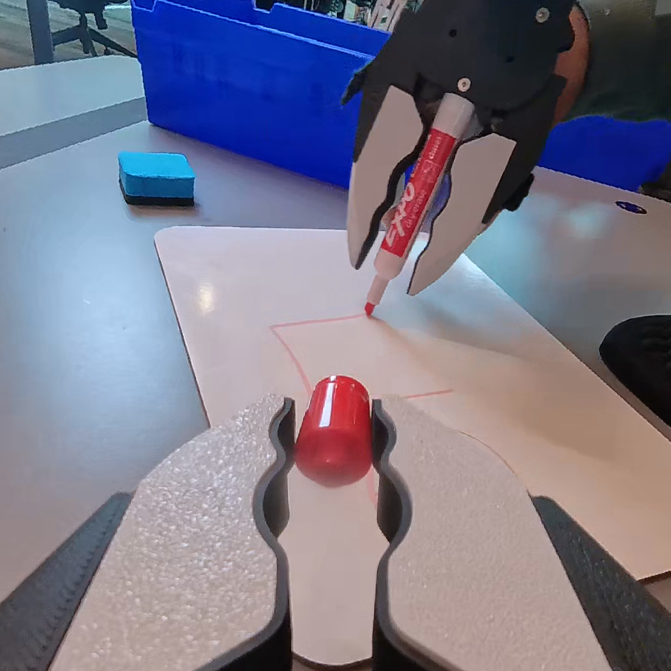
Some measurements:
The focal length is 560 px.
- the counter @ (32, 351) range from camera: 10.3 inches
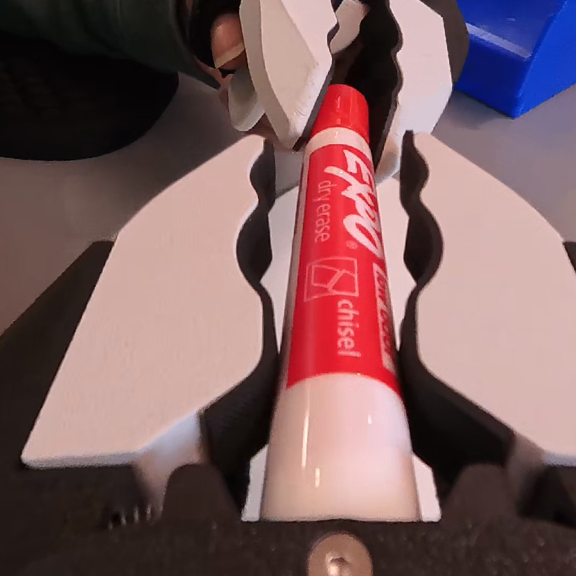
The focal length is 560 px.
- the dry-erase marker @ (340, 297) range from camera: 3.2 inches
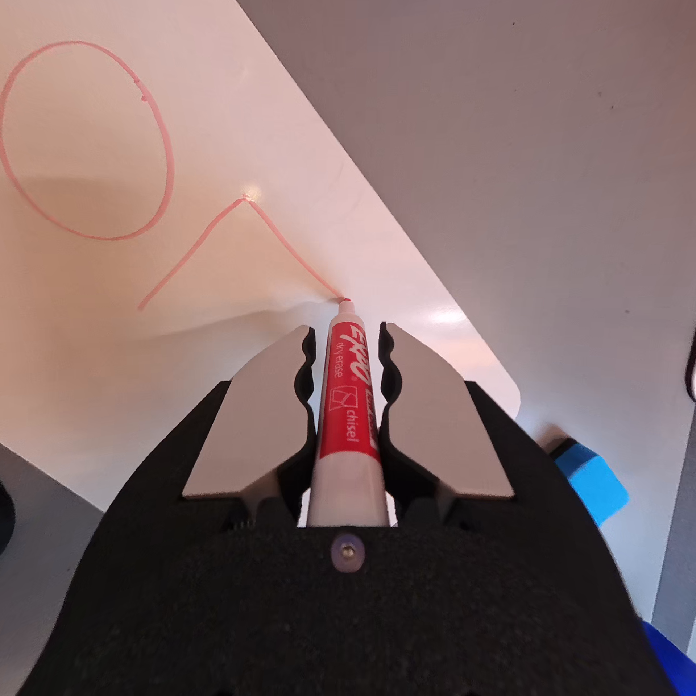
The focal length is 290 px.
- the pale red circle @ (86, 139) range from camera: 5.1 inches
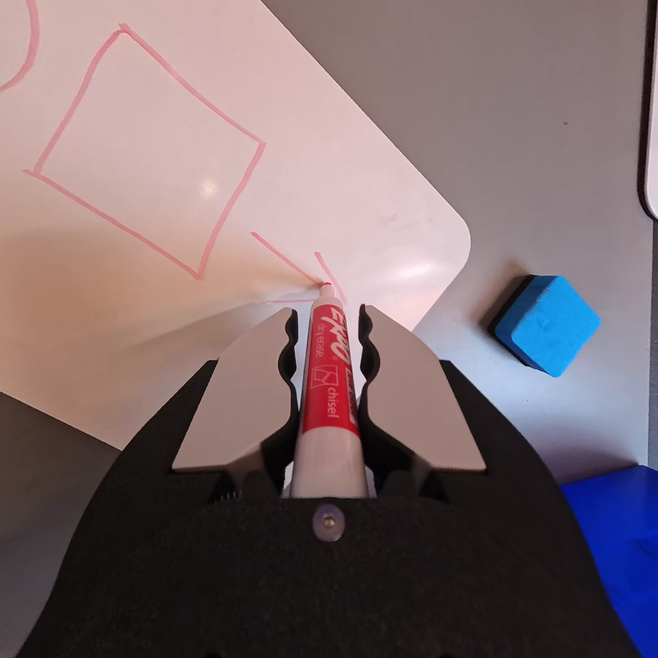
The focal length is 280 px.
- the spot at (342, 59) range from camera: 5.6 inches
